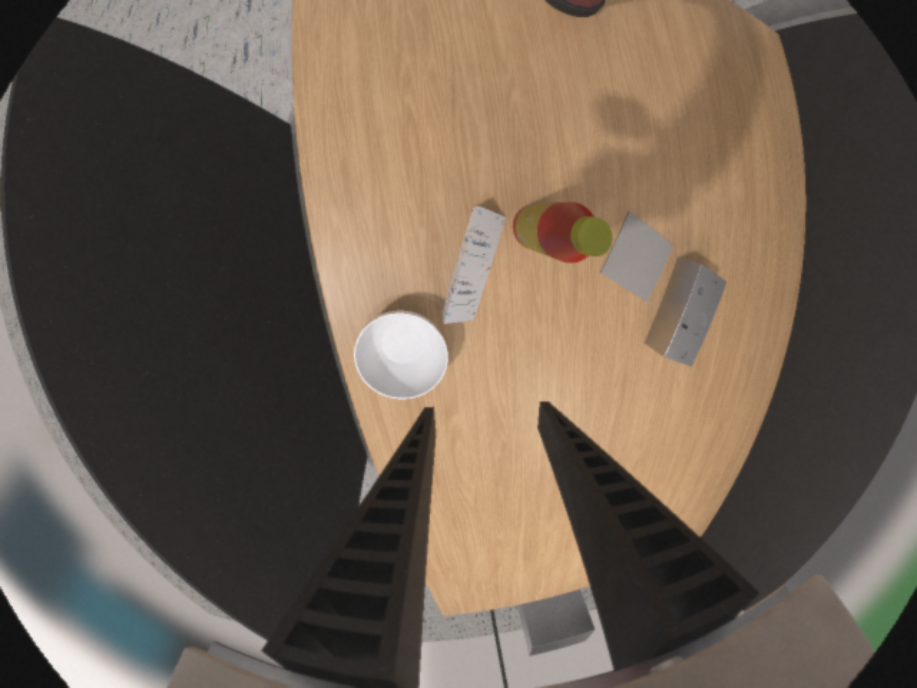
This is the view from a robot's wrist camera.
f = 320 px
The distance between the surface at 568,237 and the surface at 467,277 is 0.128 m.
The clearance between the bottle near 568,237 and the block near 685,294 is 0.194 m.
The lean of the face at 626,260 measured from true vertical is 90 deg.
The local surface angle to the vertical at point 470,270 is 43 deg.
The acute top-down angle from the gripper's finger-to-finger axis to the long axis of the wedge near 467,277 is 71 deg.
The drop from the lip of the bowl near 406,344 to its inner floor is 0.041 m.
